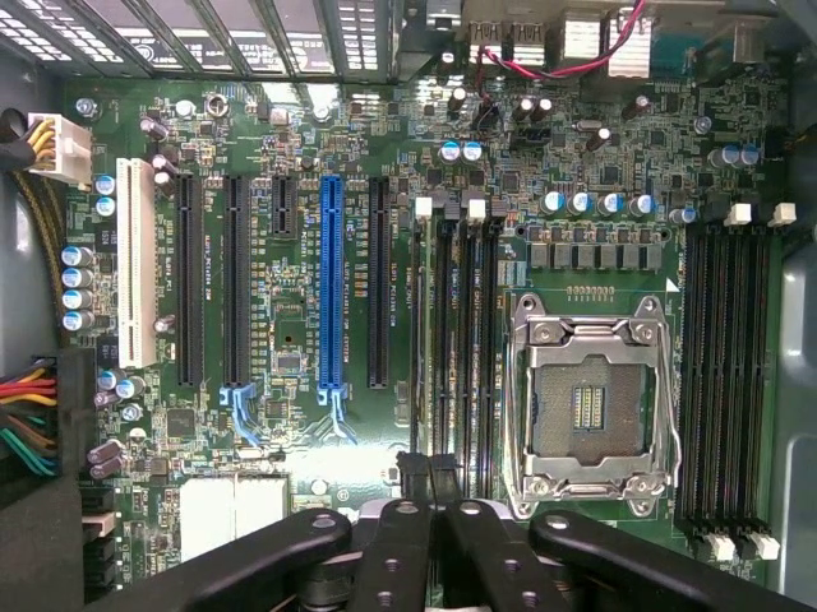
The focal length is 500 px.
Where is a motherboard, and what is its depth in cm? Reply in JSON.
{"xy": [370, 274], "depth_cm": 22.1}
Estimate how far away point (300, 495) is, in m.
0.226
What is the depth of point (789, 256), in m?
0.231
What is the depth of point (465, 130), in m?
0.222
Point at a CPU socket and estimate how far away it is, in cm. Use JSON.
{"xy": [589, 415], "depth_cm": 22.8}
